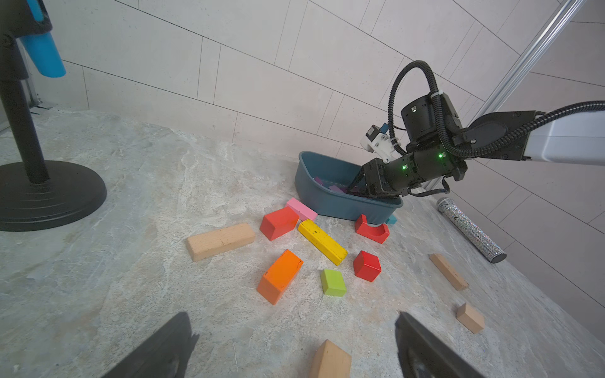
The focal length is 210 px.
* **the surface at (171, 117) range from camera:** 53.9 centimeters
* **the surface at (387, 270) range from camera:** 40.7 centimeters
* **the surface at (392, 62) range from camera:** 63.7 centimeters
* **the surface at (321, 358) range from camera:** 21.3 centimeters
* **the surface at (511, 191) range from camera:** 75.6 centimeters
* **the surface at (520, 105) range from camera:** 79.0 centimeters
